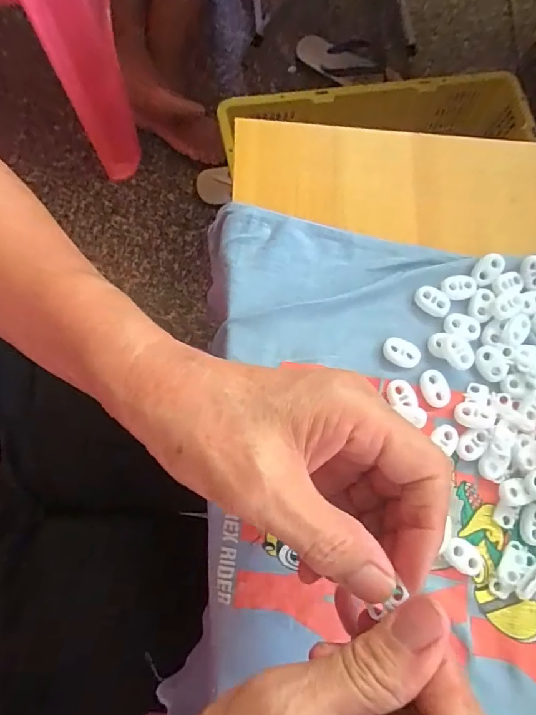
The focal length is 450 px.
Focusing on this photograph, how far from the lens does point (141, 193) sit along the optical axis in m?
0.914

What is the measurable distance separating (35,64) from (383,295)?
3.199 ft

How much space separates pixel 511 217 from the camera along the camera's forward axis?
325 mm

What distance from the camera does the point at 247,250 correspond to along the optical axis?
28.0cm

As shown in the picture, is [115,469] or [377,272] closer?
[377,272]

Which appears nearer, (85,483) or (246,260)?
(246,260)

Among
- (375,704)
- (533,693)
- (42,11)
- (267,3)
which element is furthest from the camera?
(267,3)

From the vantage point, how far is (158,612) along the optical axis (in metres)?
0.369

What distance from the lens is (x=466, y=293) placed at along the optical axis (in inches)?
10.87

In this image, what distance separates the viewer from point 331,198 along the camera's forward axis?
0.341 meters

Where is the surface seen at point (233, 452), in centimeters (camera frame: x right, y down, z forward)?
(-1.1, 3.2, 15.2)

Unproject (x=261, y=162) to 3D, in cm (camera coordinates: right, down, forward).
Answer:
(-0.3, -13.7, 32.7)

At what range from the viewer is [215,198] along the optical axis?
876 mm

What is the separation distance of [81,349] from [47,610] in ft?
0.888

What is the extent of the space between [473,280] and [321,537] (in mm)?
200

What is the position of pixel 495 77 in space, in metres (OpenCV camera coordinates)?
(0.346, -0.423, 0.683)

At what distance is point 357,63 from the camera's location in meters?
0.965

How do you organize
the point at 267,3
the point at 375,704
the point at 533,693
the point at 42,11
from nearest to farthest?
the point at 375,704 < the point at 533,693 < the point at 42,11 < the point at 267,3

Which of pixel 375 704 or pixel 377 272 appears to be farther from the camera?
pixel 377 272

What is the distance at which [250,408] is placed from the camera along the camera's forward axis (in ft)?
0.527

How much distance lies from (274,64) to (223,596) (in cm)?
105.5

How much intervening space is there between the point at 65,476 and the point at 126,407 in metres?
0.249

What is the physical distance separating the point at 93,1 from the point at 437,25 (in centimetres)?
83.6
